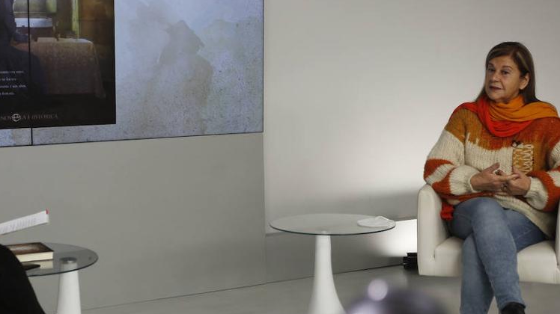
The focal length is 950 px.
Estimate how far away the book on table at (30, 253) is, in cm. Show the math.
Opposite edges: (13, 253), (54, 251)
Real size: about 15.1 cm
Size in the image = sqrt((54 - 13)^2 + (253 - 251)^2) = 41 px
Distance from the camera = focal length * real size / size in the image = 950 * 15.1 / 41 = 349.9 cm
